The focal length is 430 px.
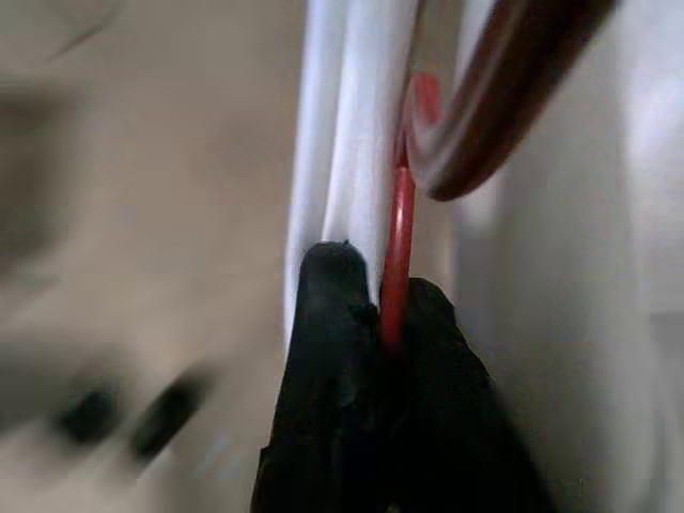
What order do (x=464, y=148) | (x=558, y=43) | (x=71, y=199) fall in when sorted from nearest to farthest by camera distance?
(x=558, y=43) < (x=464, y=148) < (x=71, y=199)

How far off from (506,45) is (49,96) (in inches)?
42.88

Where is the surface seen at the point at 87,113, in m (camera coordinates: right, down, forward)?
(-0.537, -0.287, 0.888)

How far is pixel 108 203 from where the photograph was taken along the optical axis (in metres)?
0.839

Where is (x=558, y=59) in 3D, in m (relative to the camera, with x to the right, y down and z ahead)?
(0.032, -0.029, 0.065)

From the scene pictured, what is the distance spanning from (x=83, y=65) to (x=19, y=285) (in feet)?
1.591

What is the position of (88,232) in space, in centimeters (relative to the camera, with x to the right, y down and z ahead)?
(-49.7, -3.7, 82.5)

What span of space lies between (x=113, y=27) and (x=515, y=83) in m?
1.149

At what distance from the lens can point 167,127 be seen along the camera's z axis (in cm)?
88.8

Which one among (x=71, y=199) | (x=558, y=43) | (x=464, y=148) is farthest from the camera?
(x=71, y=199)

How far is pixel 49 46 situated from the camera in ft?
3.055

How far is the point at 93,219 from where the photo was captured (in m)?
0.831

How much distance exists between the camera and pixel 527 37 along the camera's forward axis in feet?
0.209

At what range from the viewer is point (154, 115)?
0.895 metres

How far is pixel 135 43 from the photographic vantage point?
3.114ft

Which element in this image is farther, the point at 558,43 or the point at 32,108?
the point at 32,108

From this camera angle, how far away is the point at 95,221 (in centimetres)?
83.0

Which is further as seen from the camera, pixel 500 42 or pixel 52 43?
pixel 52 43

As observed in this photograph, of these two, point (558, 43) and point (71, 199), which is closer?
point (558, 43)

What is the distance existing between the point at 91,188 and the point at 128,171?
3.11 inches

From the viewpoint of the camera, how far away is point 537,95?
0.265 ft

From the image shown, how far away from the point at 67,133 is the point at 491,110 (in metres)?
1.011
